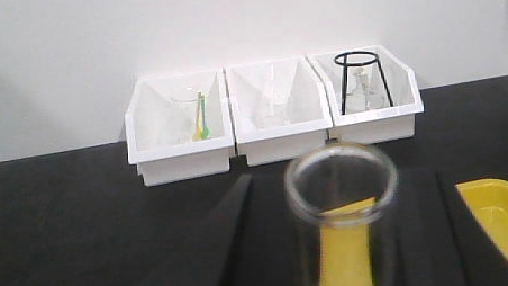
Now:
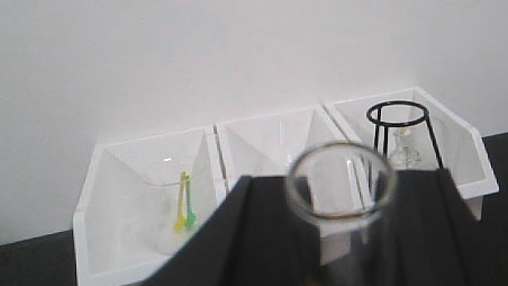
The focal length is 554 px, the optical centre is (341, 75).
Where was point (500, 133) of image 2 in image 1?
[449, 84]
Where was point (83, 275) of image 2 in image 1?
[132, 153]
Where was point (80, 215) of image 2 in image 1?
[129, 114]
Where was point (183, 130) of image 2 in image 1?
[201, 70]
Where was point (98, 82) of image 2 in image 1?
[140, 32]
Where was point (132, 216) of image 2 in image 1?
[163, 129]
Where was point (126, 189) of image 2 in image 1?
[159, 111]
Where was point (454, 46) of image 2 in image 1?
[409, 14]
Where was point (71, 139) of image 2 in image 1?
[120, 73]
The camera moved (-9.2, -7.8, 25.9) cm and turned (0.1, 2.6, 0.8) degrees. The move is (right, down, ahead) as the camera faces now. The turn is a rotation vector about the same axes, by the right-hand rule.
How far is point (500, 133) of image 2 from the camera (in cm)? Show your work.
Same point in image 1: (449, 84)
Lens distortion: small
Without the rotation = (449, 84) rotated by (-0.1, -2.6, -0.8) degrees = (423, 84)
Parallax in x = 423 - 500 = -77 px
Pixels from centre = 423 - 341 = 82 px
Depth = (focal length · move right - pixels from centre · move ahead) / parallax = (554 · (-9.2) - 82 · 25.9) / (-77) = (-5096.8 - 2123.8) / (-77) = -7220.6 / (-77) = 93.8 cm
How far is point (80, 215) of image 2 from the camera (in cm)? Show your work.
Same point in image 1: (129, 114)
Lens distortion: small
Without the rotation = (129, 114) rotated by (-0.1, -2.6, -0.8) degrees = (100, 119)
Parallax in y = 119 - 215 = -96 px
Pixels from centre = 119 - 75 = 44 px
Depth = (focal length · move down - pixels from centre · move ahead) / parallax = (554 · (-7.8) - 44 · 25.9) / (-96) = (-4321.2 - 1139.6) / (-96) = -5460.8 / (-96) = 56.9 cm
